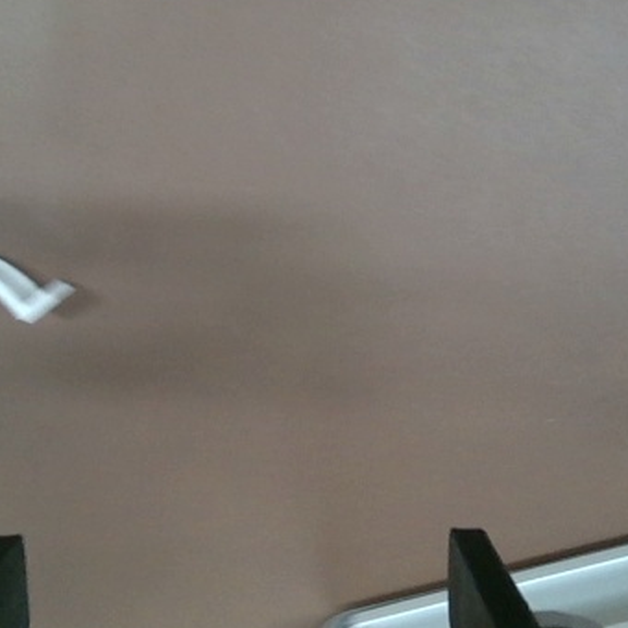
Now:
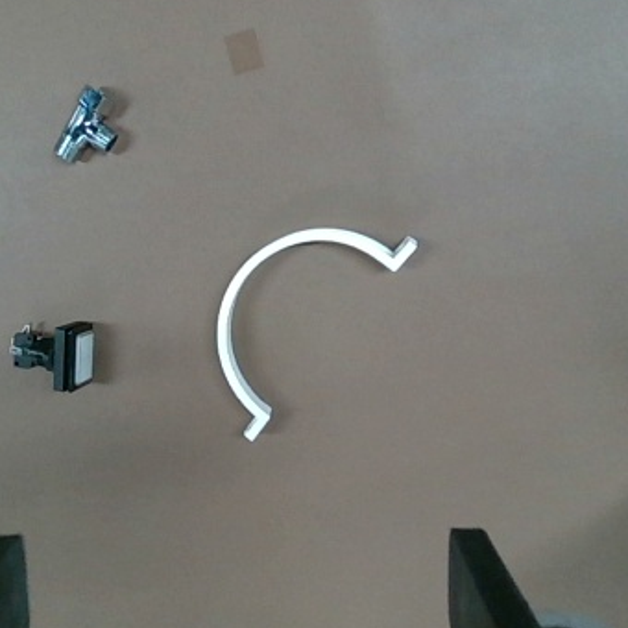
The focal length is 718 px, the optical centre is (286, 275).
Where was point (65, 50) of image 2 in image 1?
out of view
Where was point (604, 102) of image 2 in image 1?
[335, 172]
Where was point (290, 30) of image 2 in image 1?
out of view
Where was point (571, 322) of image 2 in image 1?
[242, 428]
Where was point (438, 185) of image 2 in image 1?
[111, 225]
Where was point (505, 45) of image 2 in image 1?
[225, 69]
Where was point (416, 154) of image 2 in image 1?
[90, 179]
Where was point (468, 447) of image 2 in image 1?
[94, 542]
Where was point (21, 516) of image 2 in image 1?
out of view
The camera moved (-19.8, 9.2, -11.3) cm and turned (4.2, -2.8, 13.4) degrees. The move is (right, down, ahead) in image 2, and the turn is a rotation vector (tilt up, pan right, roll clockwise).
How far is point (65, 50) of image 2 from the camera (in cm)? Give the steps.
Same point in image 1: out of view, so can't triangulate
Estimated depth ≈ 54.4 cm
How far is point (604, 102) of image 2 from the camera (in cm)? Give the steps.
Same point in image 1: (335, 172)
Lens distortion: small
With the camera's turn undone = (335, 172) rotated by (-4.2, 2.8, -13.4) degrees = (351, 212)
Parallax in x = 351 - 604 = -253 px
Pixels from centre = 351 - 286 = 65 px
Depth = (focal length × move right - pixels from centre × move ahead) / parallax = (718 × (-19.8) - 65 × (-11.3)) / (-253) = (-14216.4 - (-734.5)) / (-253) = -13481.9 / (-253) = 53.3 cm
